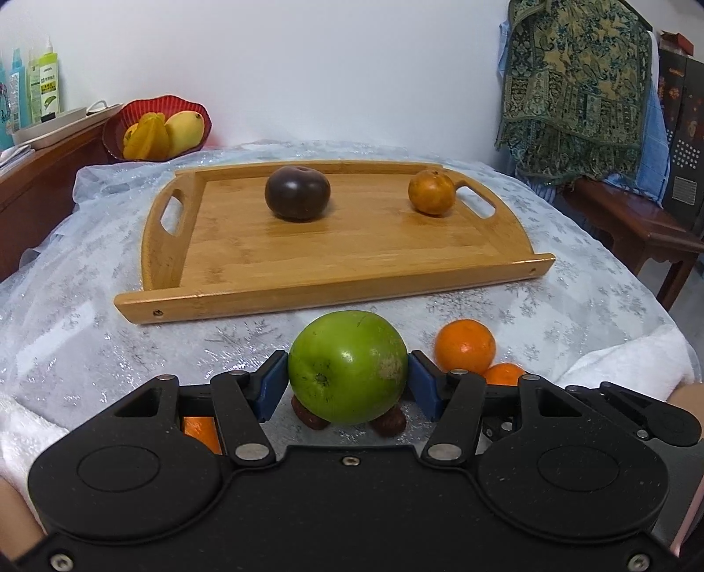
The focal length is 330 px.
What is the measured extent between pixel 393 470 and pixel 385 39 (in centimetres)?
78.1

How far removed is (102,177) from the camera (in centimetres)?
36.5

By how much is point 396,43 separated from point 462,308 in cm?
64.8

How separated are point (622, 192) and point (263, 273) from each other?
960mm

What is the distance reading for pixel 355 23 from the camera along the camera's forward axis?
558mm

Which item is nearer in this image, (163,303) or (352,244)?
(163,303)

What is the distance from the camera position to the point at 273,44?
560 millimetres

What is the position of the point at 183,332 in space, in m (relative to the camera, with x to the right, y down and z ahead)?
(-0.117, 0.039, 0.208)

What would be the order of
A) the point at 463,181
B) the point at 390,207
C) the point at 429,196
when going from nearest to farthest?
the point at 429,196, the point at 390,207, the point at 463,181

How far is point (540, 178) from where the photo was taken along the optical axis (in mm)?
688

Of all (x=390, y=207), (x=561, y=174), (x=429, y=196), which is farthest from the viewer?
(x=561, y=174)

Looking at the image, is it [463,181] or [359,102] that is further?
[359,102]

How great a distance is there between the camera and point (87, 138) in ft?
1.32

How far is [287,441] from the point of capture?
0.16m

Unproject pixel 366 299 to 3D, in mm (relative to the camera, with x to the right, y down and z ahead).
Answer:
(13, 17, 247)

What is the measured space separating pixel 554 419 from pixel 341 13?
76.9 cm

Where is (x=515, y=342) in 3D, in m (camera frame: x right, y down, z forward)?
(0.131, 0.052, 0.233)

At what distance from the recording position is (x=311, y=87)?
25.08 inches

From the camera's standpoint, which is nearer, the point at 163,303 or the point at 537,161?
the point at 163,303

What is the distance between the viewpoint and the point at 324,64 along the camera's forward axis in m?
0.61

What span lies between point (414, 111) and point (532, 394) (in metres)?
0.77

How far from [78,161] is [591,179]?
1.13 meters

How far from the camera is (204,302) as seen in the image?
0.20 meters
